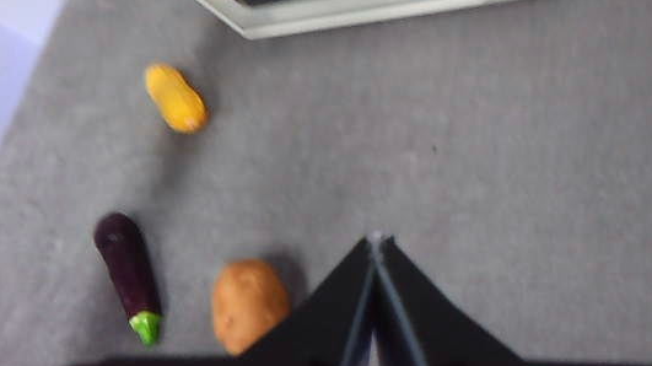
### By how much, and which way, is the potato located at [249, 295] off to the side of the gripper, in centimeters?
left: 11.0 centimeters

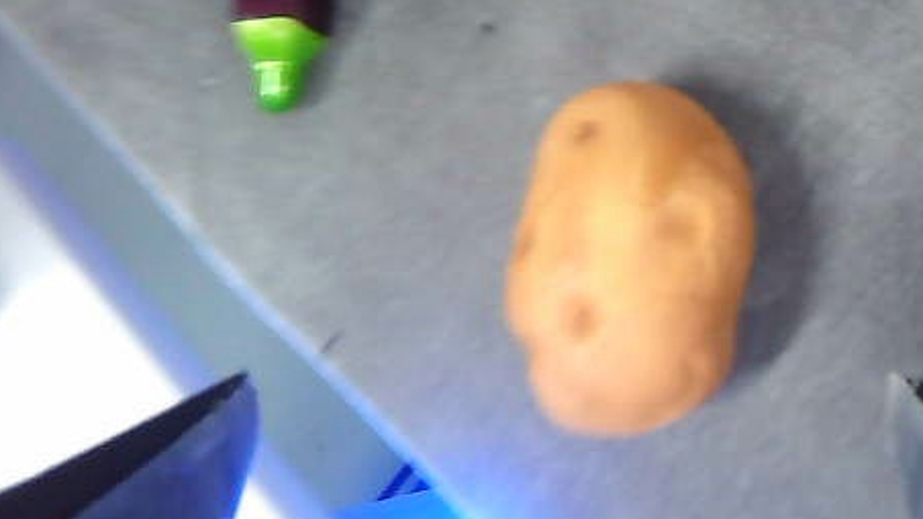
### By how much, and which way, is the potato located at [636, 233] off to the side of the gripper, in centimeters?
right: 1.1 centimeters

